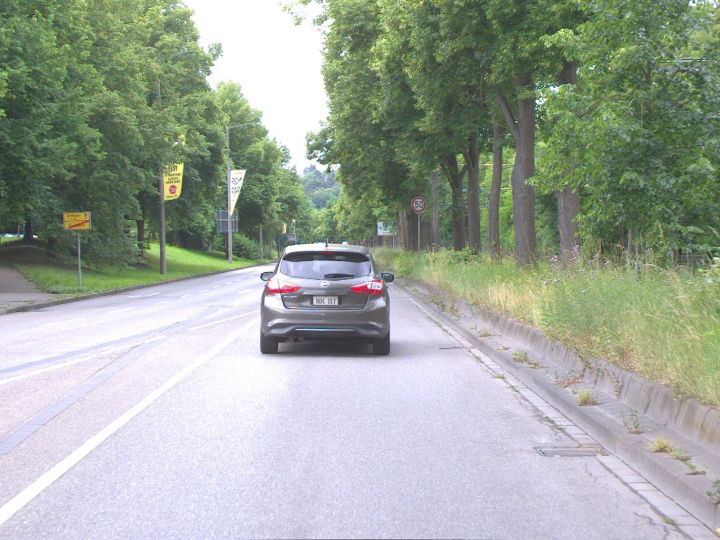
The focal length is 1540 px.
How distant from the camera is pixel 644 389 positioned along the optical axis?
12.9 m

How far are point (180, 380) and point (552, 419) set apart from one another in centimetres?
495

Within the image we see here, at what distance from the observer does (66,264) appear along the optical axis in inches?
2649

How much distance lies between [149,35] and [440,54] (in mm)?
38054

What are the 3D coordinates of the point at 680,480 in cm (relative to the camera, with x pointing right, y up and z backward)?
(193, -126, -930)

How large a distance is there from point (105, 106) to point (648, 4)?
4432 centimetres

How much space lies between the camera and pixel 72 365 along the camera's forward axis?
61.9ft

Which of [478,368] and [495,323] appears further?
[495,323]

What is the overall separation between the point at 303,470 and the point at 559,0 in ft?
62.8

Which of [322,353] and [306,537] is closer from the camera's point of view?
[306,537]

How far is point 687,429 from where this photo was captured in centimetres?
1103

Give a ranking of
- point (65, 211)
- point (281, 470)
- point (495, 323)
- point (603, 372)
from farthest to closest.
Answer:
point (65, 211) > point (495, 323) > point (603, 372) > point (281, 470)

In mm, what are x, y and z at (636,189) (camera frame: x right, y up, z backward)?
(4044, 1167, -22511)

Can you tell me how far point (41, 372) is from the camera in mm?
18037

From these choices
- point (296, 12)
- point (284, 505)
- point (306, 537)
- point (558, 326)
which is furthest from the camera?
point (296, 12)

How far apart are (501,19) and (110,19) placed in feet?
130

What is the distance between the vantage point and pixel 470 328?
2726 cm

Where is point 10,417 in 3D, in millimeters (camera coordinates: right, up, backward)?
(-3018, -1268, -13325)

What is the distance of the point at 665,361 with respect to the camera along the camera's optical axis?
41.2 feet

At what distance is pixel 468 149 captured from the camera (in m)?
52.2

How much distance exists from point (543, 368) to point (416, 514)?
349 inches

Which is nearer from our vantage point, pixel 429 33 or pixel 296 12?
pixel 429 33

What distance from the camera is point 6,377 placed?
56.2ft
